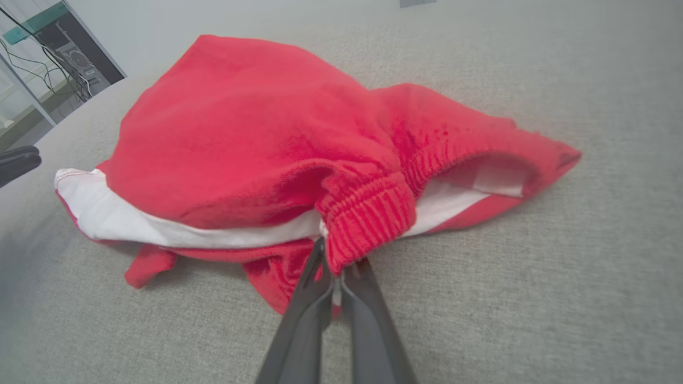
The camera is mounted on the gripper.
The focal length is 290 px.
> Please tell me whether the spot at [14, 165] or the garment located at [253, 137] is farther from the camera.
spot at [14, 165]
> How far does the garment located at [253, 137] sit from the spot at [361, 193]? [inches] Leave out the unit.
1.9
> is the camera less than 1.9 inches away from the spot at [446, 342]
no
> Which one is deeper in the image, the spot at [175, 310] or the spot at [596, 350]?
spot at [175, 310]
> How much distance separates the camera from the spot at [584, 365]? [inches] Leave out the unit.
3.6
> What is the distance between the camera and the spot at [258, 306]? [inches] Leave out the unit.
5.2
